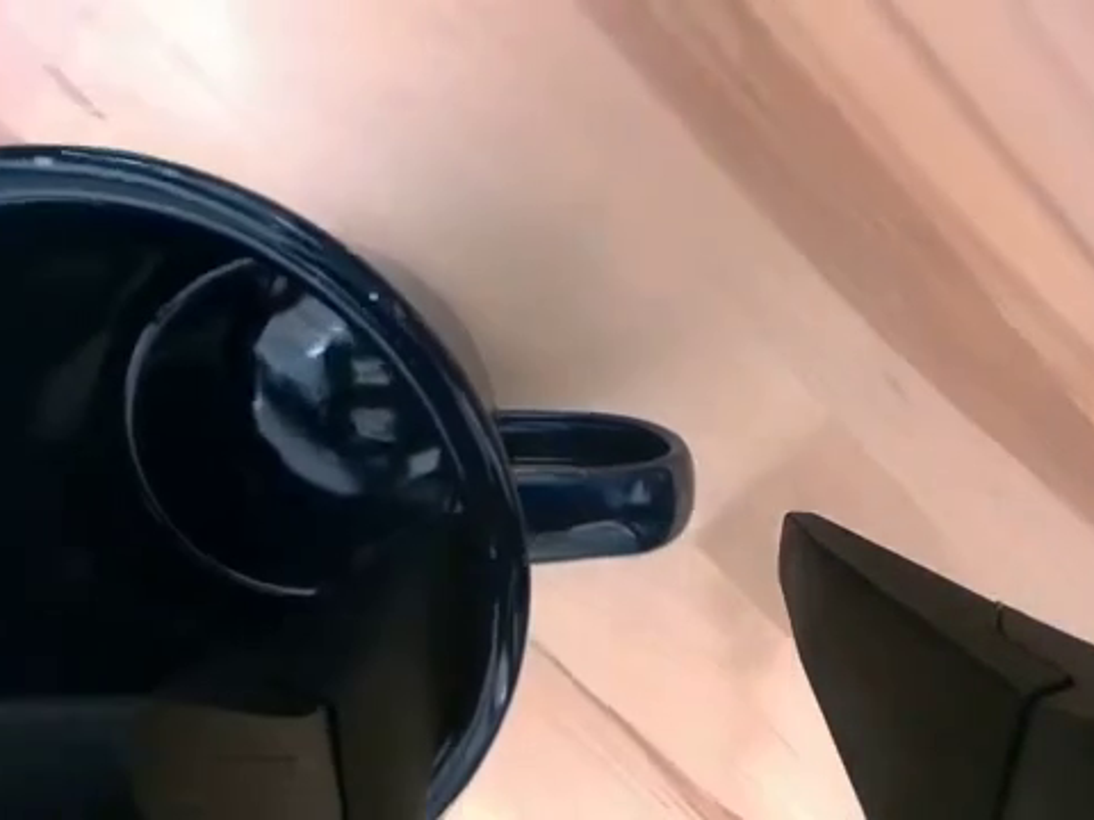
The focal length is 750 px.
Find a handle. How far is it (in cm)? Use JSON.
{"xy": [596, 484], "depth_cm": 11.3}
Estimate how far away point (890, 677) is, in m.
0.078
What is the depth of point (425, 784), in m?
0.087
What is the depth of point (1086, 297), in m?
0.182
